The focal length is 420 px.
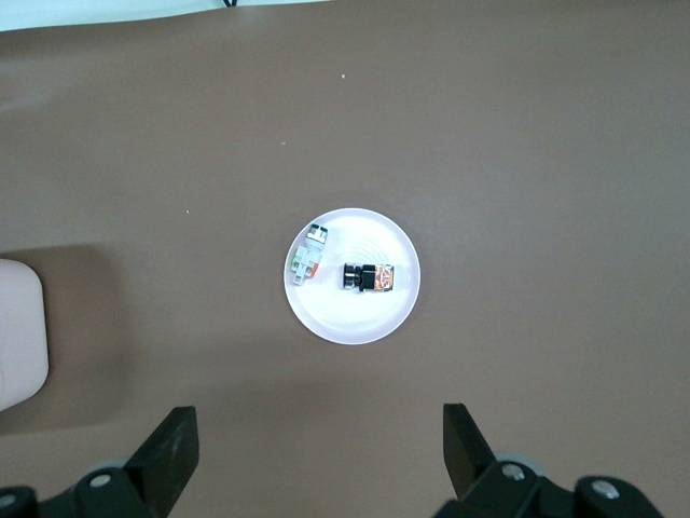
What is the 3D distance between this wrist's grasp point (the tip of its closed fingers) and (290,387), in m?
0.437

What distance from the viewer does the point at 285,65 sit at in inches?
23.47

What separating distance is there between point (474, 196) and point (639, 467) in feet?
1.406

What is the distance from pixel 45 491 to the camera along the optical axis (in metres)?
0.585

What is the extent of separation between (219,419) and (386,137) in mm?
459

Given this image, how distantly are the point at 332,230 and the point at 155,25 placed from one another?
0.400 meters

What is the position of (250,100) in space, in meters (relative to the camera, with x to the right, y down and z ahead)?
(-0.139, -0.229, 0.596)

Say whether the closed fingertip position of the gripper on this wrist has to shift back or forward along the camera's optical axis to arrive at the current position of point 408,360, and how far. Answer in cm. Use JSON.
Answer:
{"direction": "forward", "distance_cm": 41.1}

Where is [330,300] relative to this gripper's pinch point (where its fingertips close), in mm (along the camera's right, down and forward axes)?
(-13, -5, 417)

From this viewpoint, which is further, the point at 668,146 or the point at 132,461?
the point at 668,146

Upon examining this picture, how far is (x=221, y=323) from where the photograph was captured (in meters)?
0.586

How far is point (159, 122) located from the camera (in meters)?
0.600

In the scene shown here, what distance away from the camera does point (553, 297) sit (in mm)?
571

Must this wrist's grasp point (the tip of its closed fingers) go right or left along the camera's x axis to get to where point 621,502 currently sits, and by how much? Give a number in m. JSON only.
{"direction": "right", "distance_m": 0.071}

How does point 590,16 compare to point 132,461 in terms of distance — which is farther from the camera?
point 590,16

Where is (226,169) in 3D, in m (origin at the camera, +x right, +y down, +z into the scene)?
(-0.172, -0.129, 0.594)

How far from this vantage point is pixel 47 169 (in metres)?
0.603

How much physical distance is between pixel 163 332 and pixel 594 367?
60.1cm

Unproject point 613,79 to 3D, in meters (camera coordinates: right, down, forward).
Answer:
(0.374, -0.254, 0.579)

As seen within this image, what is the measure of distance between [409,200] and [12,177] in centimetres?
57.7

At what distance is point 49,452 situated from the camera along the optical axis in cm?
58.7

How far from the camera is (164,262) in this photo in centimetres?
59.2

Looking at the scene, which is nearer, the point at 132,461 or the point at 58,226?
the point at 132,461

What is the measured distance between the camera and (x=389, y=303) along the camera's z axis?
577 mm

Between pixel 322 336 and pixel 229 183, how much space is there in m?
0.252
